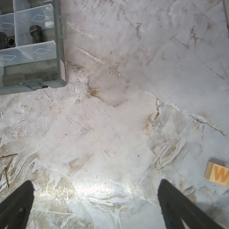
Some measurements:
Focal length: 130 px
Question: Quick one: depth of pixel x=200, y=178? (Unit: centimeters)
Answer: Around 26.4 centimetres

Question: At what distance from the camera does the table at x=113, y=119 appear? (Unit: centimeters)
Answer: Around 26.5 centimetres

Question: what depth is pixel x=130, y=164 at
(Unit: centimeters)
Answer: Around 26.2 centimetres

Question: How far off is pixel x=101, y=44 from whoever took this picture? (Unit: centimeters)
Answer: Around 27.1 centimetres

Question: Let me check the distance from the table at x=113, y=119 to pixel x=108, y=209. (Unit: centimeters)
Answer: Around 16.8 centimetres

